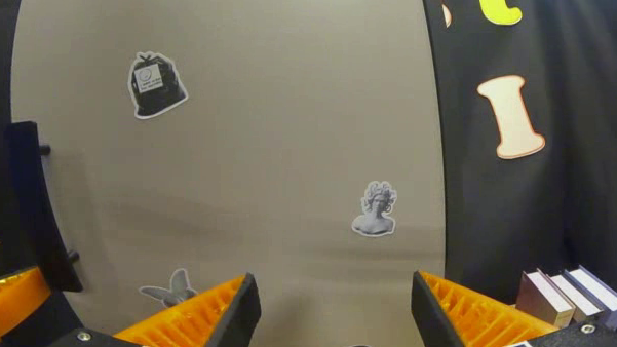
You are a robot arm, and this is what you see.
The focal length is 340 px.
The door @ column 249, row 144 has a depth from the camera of 22.4 cm.
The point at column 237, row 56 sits 21.1 cm from the camera.
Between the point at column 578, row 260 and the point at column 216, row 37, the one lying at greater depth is the point at column 578, row 260.
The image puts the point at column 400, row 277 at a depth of 26.8 cm.
